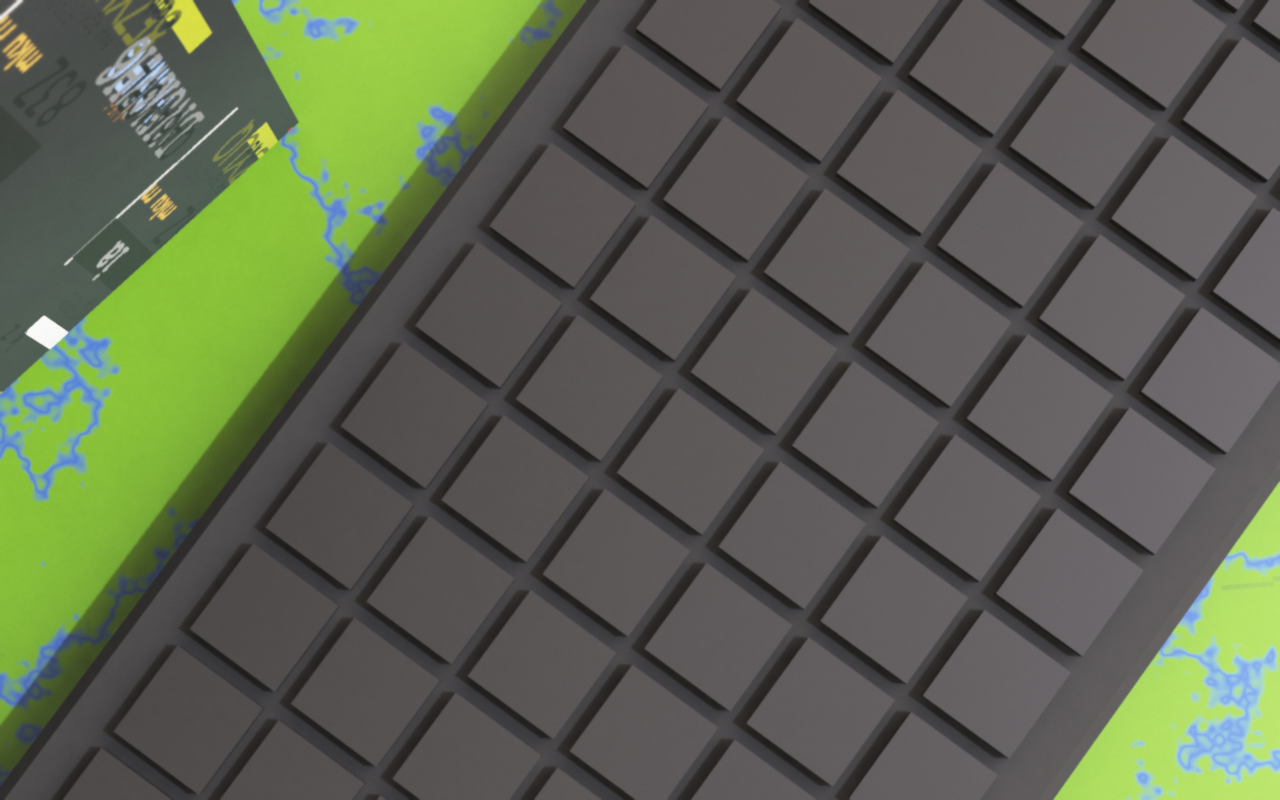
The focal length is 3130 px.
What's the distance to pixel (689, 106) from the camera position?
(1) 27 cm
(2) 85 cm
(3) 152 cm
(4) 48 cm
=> (4) 48 cm
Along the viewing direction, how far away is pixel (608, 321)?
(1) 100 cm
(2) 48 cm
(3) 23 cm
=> (2) 48 cm
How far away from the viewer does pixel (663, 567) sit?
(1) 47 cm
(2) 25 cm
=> (1) 47 cm
